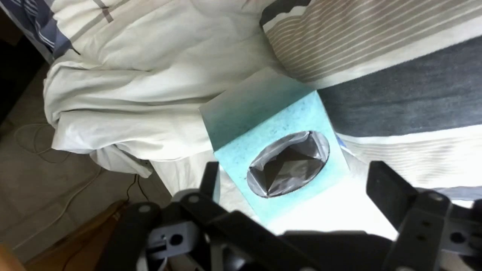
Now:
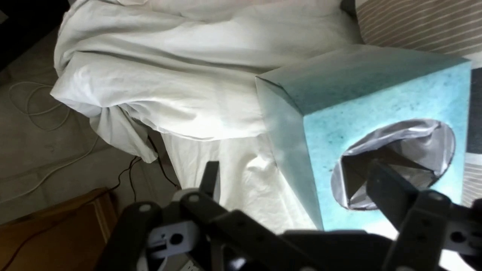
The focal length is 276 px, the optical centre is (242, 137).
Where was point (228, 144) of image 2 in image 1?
[196, 158]
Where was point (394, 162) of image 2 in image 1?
[295, 159]
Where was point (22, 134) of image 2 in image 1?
[37, 171]
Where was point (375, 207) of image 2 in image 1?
[287, 191]
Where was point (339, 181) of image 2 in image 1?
[254, 182]
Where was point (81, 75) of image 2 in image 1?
[71, 131]
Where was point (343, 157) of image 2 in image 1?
[251, 168]
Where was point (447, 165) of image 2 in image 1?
[328, 154]
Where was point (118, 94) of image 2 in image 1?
[103, 139]
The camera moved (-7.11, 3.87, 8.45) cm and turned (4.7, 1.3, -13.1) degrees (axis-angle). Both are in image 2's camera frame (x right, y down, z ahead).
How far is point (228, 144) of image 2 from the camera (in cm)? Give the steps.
In image 1: (196, 158)
Lens distortion: small
With the camera's turn undone = (196, 158) rotated by (-4.7, -1.3, 13.1) degrees = (183, 169)
Shift in x = 183 - 228 = -45 px
Pixels from centre = 183 - 242 = -59 px
Depth = (focal length * move right - pixels from centre * move ahead) / shift = (276 * (-7.11) - (-59) * 8.45) / (-45) = (-1962.36 - (-498.55)) / (-45) = -1463.81 / (-45) = 32.5 cm
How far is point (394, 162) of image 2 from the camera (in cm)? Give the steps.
In image 1: (295, 159)
Lens distortion: small
With the camera's turn undone = (295, 159) rotated by (-4.7, -1.3, 13.1) degrees = (280, 193)
Shift in x = 280 - 394 = -114 px
Pixels from centre = 280 - 242 = 38 px
Depth = (focal length * move right - pixels from centre * move ahead) / shift = (276 * (-7.11) - 38 * 8.45) / (-114) = (-1962.36 - 321.1) / (-114) = -2283.46 / (-114) = 20.0 cm
